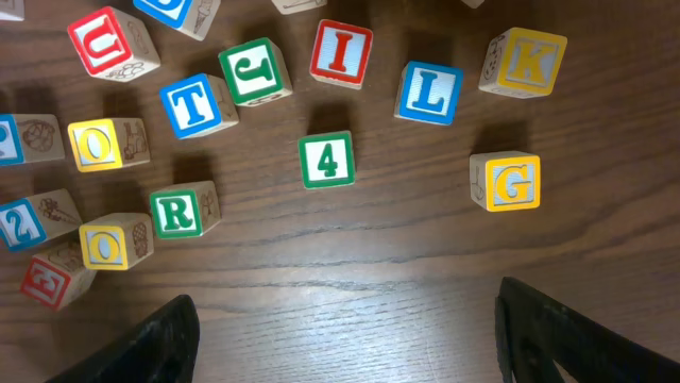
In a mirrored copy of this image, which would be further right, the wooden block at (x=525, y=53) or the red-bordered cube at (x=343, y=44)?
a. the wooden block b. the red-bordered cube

b

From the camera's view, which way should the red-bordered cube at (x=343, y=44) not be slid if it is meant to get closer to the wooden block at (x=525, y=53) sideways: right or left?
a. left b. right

a

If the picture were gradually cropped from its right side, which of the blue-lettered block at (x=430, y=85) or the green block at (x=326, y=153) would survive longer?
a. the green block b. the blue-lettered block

a

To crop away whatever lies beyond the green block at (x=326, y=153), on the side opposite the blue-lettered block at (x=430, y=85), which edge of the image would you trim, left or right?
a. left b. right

a

